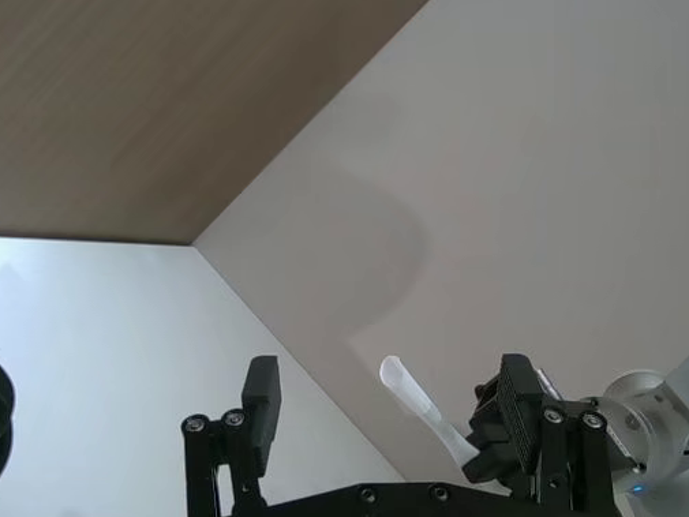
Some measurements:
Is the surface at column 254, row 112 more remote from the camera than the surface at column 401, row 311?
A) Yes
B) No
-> B
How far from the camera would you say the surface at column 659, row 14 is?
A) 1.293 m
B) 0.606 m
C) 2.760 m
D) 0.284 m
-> B
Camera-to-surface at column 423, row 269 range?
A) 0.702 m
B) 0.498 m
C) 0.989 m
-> A
